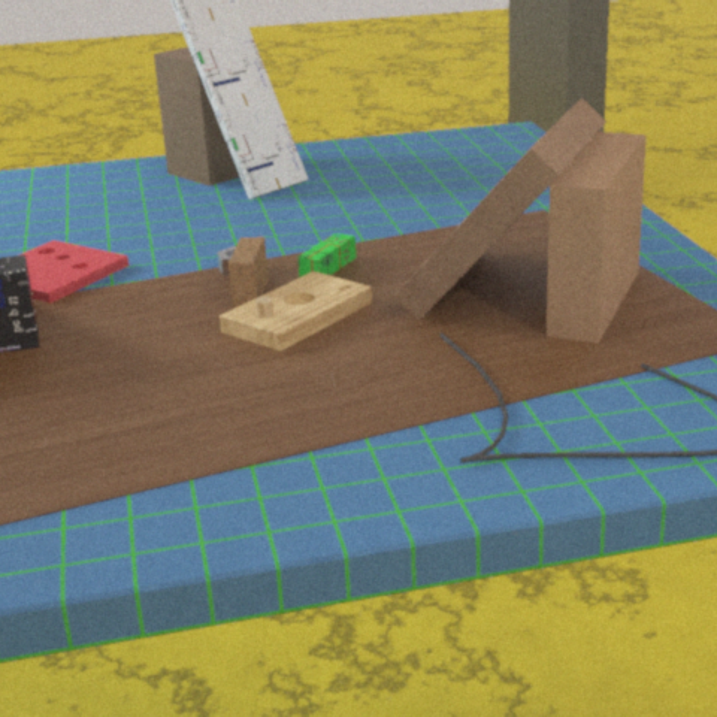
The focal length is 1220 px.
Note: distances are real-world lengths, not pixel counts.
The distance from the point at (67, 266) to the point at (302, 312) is 21.0 centimetres.
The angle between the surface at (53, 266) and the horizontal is 2 degrees.
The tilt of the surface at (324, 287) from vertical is 90 degrees.
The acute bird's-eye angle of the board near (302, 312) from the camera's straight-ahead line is 40 degrees.
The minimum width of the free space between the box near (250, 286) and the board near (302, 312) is 0.7 centimetres.
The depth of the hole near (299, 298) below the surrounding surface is 0.7 centimetres.
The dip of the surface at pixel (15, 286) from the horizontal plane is 90 degrees.
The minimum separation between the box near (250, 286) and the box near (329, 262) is 2.2 centimetres.
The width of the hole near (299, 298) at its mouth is 2.1 centimetres.
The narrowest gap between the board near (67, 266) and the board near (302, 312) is 13.9 centimetres.
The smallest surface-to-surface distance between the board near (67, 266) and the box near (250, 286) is 9.9 centimetres.
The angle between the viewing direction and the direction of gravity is 64 degrees.
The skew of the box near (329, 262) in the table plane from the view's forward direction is 30 degrees.
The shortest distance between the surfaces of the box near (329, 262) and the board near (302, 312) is 0.7 centimetres.
